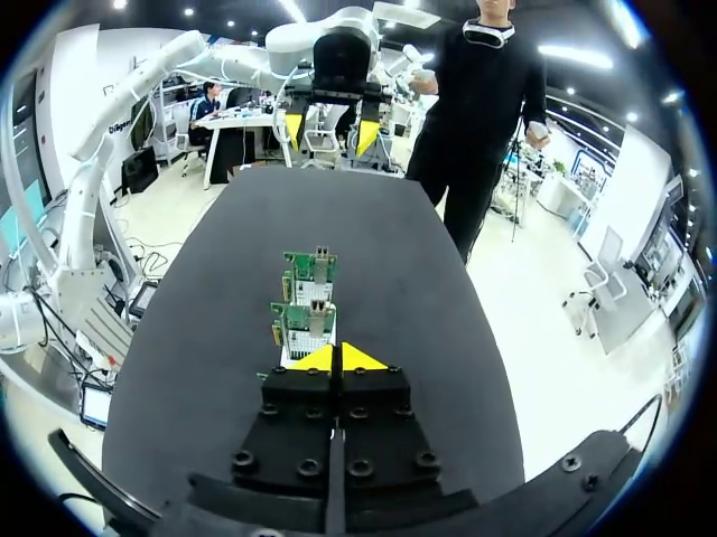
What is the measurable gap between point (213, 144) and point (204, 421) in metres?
2.569

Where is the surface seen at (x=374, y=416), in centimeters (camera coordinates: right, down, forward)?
(1.0, 5.1, 6.6)

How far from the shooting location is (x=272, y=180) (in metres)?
0.730

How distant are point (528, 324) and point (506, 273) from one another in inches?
21.73

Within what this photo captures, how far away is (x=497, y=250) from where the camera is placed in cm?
198.9

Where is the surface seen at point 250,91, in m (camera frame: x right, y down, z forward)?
(-1.090, -1.959, 2.044)

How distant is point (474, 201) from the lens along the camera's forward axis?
0.887m

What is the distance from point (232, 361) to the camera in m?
0.307

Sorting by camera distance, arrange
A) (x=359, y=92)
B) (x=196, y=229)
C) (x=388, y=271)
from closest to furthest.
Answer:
(x=359, y=92) → (x=388, y=271) → (x=196, y=229)

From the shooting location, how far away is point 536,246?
218.5 centimetres

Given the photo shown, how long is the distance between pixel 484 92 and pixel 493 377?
899 mm

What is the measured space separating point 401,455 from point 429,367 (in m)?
0.332

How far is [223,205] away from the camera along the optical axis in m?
0.607

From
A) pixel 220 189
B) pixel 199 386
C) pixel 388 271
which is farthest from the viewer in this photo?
pixel 220 189

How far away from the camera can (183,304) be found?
1.187 feet

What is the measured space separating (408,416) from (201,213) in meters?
2.328

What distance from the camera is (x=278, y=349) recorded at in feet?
1.101

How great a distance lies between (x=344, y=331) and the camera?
37.3 cm

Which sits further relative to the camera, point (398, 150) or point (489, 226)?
point (398, 150)

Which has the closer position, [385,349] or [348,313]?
[385,349]

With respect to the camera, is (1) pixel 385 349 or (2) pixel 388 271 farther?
(2) pixel 388 271

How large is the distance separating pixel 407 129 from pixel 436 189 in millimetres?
4544

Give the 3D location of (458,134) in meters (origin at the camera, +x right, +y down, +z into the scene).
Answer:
(0.445, -0.496, 0.756)
